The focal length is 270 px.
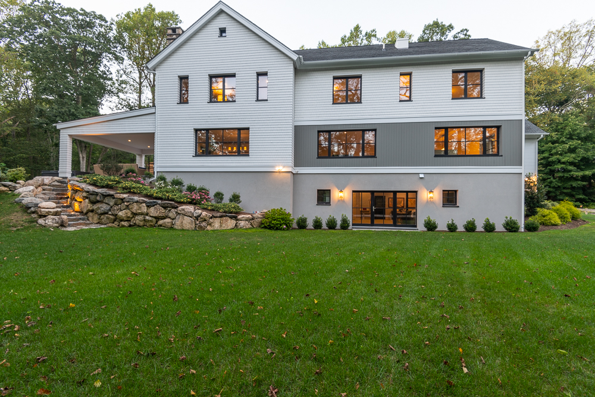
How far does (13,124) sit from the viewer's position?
22.0 metres

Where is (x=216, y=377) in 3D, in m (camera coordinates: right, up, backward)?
(-0.67, -1.50, -2.25)

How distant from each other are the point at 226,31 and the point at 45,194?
1077 centimetres

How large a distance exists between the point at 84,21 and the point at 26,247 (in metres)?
23.3

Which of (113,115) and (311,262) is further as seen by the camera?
(113,115)

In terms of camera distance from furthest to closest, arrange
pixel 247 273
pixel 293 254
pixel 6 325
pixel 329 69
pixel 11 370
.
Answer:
1. pixel 329 69
2. pixel 293 254
3. pixel 247 273
4. pixel 6 325
5. pixel 11 370

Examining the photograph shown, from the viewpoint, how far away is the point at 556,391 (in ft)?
6.90

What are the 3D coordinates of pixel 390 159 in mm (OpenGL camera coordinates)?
(4341, 1815, -12648)

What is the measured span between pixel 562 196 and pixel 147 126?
29730 millimetres

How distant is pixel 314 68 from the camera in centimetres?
1305

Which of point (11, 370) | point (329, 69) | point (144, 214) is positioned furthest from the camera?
point (329, 69)

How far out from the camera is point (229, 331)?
2920 mm

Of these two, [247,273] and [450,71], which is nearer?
[247,273]

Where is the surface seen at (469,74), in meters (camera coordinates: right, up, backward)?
(7.87, 5.68, -12.31)

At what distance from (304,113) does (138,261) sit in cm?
1011

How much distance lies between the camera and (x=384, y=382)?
2215mm

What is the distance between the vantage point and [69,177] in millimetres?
13258

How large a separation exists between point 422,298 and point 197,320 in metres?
2.98

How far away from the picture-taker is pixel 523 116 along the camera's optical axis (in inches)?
465

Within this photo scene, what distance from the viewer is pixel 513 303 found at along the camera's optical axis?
356 cm

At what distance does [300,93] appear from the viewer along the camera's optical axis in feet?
43.5

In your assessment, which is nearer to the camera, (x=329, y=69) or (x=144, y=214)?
(x=144, y=214)

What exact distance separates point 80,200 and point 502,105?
728 inches
